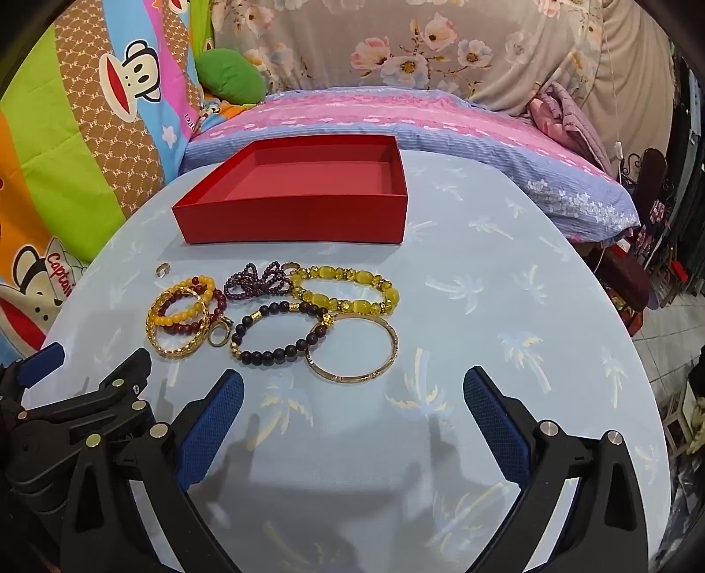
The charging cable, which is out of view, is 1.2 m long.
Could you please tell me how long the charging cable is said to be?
The charging cable is said to be 1.2 m long.
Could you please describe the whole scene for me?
Several bracelets, bangles and small rings lie on a pale blue table with a palm tree pattern, in front of an open red box. Black gripper jaws with blue pads reach in from the bottom of the view. Behind the table is a bed with pink and blue covers, with colourful cartoon fabric on the left and a floral cloth at the back.
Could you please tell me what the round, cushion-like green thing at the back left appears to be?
A green pillow or cushion
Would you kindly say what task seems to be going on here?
The gripper seems to be about to tidy the jewellery into the open box.
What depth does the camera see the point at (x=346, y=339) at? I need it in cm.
18.5
